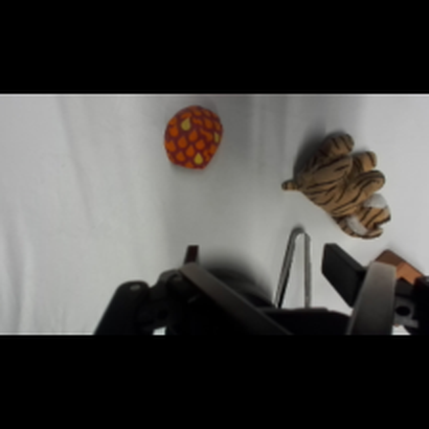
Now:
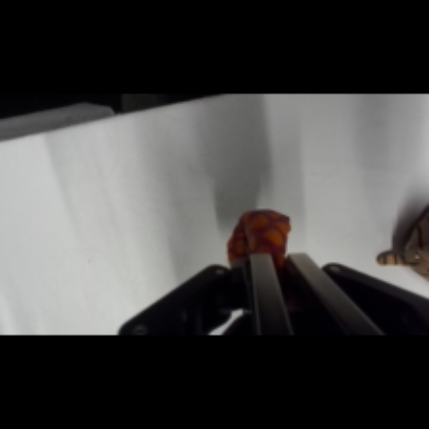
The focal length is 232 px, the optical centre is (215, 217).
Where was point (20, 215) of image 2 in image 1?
[4, 120]
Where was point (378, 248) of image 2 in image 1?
[282, 177]
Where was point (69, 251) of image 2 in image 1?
[45, 156]
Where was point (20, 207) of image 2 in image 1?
[4, 113]
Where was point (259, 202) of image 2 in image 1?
hidden
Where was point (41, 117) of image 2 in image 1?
out of view
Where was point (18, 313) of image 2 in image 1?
out of view
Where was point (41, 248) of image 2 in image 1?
[21, 150]
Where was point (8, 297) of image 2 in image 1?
out of view
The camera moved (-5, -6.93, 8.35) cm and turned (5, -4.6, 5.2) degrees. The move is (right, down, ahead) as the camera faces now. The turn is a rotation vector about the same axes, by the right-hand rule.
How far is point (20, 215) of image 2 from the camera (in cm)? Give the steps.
Same point in image 1: (4, 120)
Lens distortion: small
With the camera's turn undone = (4, 120) rotated by (-5, 4.6, -5.2) degrees = (35, 165)
Shift in y = 165 − 215 = -50 px
Pixels from centre = 165 − 217 = -52 px
Depth = (focal length × move down − pixels from centre × move ahead) ÷ shift = (232 × (-6.93) − (-52) × 8.35) ÷ (-50) = (-1607.76 − (-434.2)) ÷ (-50) = -1173.56 ÷ (-50) = 23.5 cm
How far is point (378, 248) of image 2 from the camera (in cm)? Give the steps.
Same point in image 1: (282, 177)
Lens distortion: small
With the camera's turn undone = (282, 177) rotated by (-5, 4.6, -5.2) degrees = (299, 190)
Shift in x = 299 − 378 = -79 px
Pixels from centre = 299 − 215 = 84 px
Depth = (focal length × move right − pixels from centre × move ahead) ÷ shift = (232 × (-5) − 84 × 8.35) ÷ (-79) = (-1160 − 701.4) ÷ (-79) = -1861.4 ÷ (-79) = 23.6 cm
